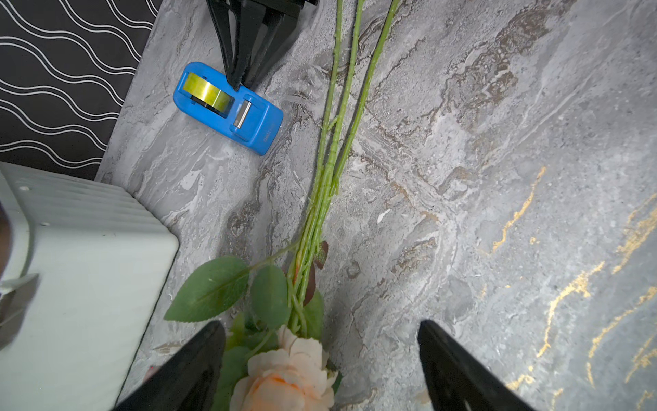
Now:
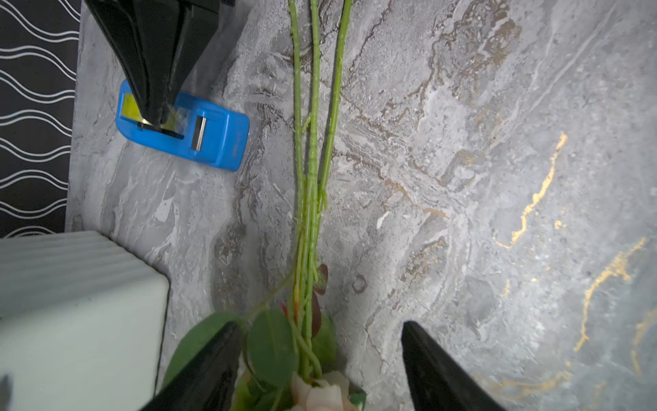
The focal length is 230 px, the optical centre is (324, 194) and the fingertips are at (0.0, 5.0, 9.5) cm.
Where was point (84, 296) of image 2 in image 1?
[110, 230]
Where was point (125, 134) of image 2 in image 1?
[178, 105]
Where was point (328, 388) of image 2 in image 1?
[311, 341]
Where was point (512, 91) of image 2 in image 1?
[506, 126]
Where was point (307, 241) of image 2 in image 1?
[316, 217]
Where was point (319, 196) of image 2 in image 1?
[333, 182]
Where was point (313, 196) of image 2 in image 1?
[328, 181]
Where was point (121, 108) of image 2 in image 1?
[183, 83]
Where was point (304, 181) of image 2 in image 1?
[322, 170]
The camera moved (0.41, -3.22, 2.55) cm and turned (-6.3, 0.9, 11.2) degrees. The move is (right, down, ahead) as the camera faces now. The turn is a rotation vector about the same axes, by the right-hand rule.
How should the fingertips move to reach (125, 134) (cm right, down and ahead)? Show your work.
Match in image 1: (178, 105)
Lens distortion: small, but non-square pixels can throw off triangulation
Depth ≈ 20.2 cm
Right of the camera ≈ -17.5 cm
Down from the camera ≈ -5.0 cm
Offset = (right, down, depth) − fingertips = (-17.5, -5.0, 20.2) − (0.0, 5.0, 9.5) = (-17.5, -10.0, 10.7) cm
Would closing now pinch that exact spot? no
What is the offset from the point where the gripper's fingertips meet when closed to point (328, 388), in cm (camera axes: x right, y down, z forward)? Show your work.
Match in image 1: (311, 341)
Lens distortion: small
With the camera's turn undone = (311, 341) rotated by (6.3, -0.9, -11.2) degrees = (333, 308)
Shift in y = 308 − 388 = -80 px
Pixels from centre = 308 − 194 = 114 px
Depth = (focal length × move down − pixels from centre × move ahead) ÷ shift = (230 × (-3.22) − 114 × 2.55) ÷ (-80) = (-740.6 − 290.7) ÷ (-80) = -1031.3 ÷ (-80) = 12.9 cm
Right of the camera ≈ 0.2 cm
Down from the camera ≈ 10.2 cm
Offset = (right, down, depth) − fingertips = (0.2, 10.2, 12.9) − (0.0, 5.0, 9.5) = (0.2, 5.2, 3.4) cm
Would closing now pinch that exact spot? no
